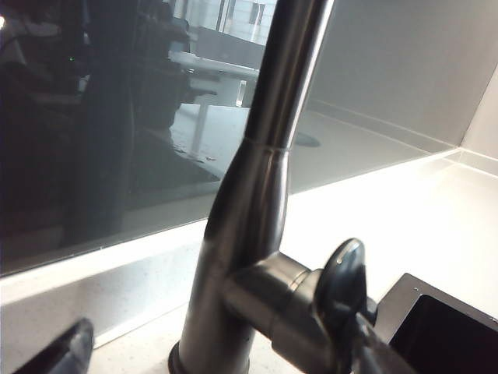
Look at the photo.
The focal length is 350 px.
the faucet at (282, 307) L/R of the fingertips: right
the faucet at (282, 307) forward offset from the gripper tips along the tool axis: 5 centimeters
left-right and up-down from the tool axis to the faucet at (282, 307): right 2 centimeters and down 4 centimeters
